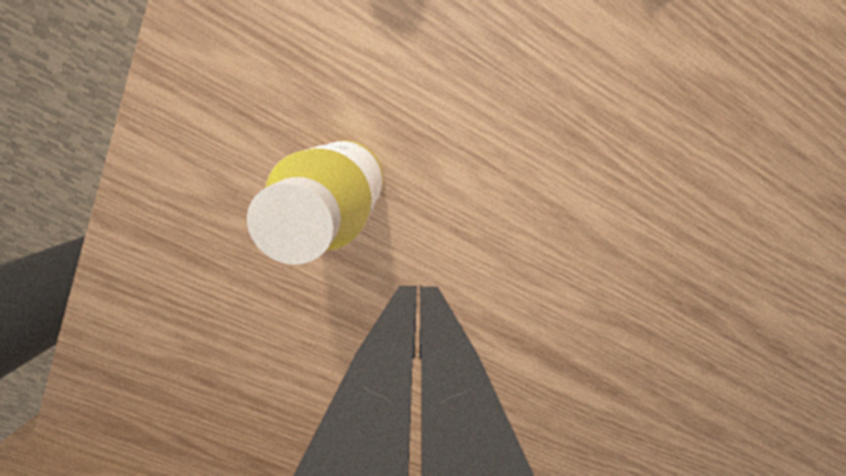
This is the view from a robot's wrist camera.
- depth of the point at (150,467)
Give it in cm. A rough figure will do.
- 31 cm
- Relative to the gripper's current aim, how far over and up or down is the bottle? Give it in cm. A rough figure will do.
- 4 cm to the left, 3 cm up
- Vertical misalignment, gripper frame, to the point at (402,53): how much and which way? Give it in cm. A rough figure will do.
- 10 cm up
